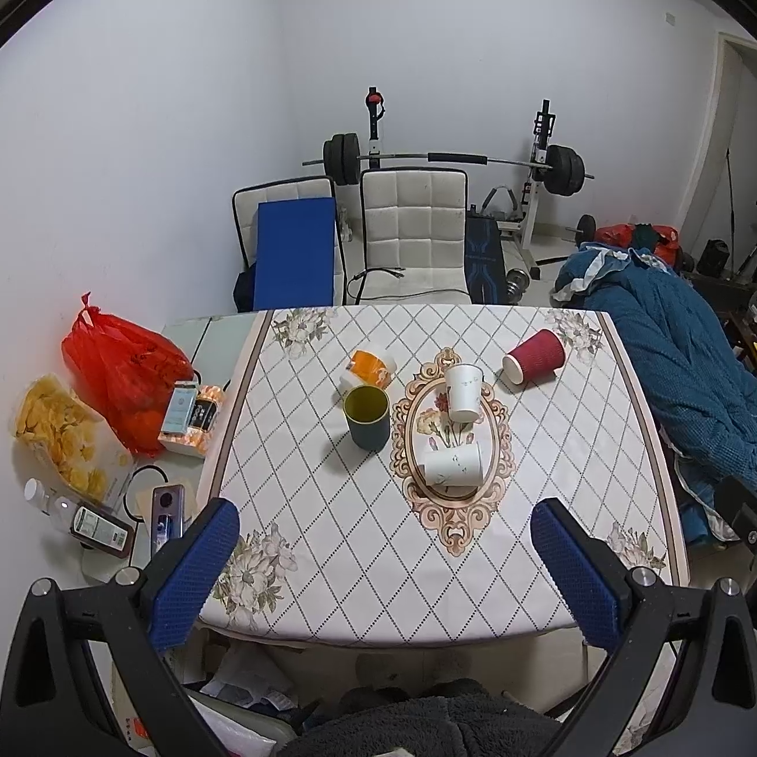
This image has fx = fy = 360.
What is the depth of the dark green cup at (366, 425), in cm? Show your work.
Real size ≈ 11.0 cm
Opposite edges: (365, 385), (368, 450)
Size in pixels = √((368 − 365)² + (450 − 385)²) = 65 px
Depth = focal length × real size ÷ size in pixels = 360 × 11.0 ÷ 65 = 60.9 cm
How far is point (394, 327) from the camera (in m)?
0.783
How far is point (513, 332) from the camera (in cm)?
75.9
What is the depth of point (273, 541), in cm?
52.5
